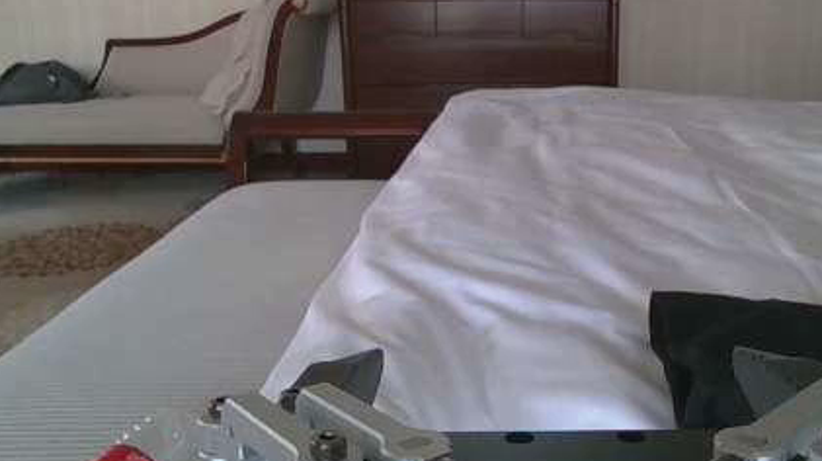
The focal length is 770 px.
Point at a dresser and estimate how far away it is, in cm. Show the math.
Pixel: (422, 41)
Edges: (342, 46), (617, 46)
Size in the image = 617 - 342 = 275 px
True size ≈ 114.2 cm
Depth = focal length × true size / size in the image = 770 × 114.2 / 275 = 319.8 cm
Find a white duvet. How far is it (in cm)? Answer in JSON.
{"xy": [504, 266], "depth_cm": 66.3}
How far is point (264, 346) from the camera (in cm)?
91.5
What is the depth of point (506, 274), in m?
0.647
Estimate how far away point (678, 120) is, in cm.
136.7
